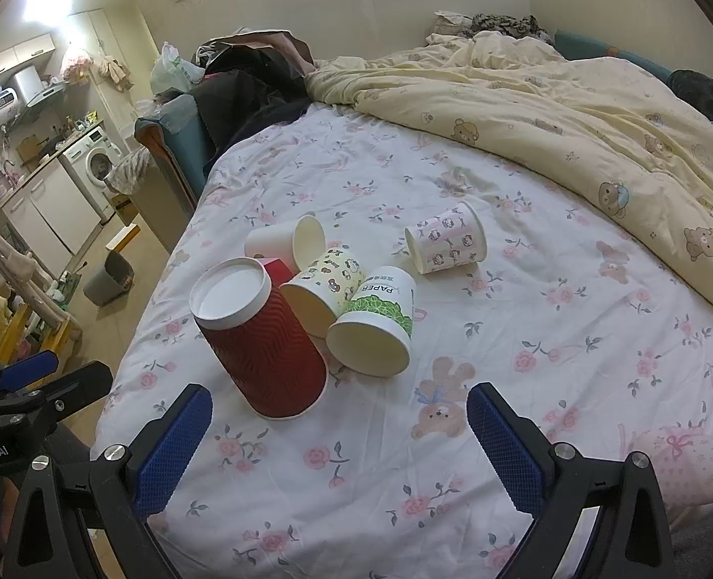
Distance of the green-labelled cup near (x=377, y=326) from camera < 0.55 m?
Yes
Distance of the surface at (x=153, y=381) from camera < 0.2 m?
No
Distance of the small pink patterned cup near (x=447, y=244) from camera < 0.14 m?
No
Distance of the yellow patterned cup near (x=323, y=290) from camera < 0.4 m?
Yes
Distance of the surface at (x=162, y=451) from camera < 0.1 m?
Yes
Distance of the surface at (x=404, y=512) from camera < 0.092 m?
No
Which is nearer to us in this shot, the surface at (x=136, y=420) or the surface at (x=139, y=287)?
The surface at (x=136, y=420)
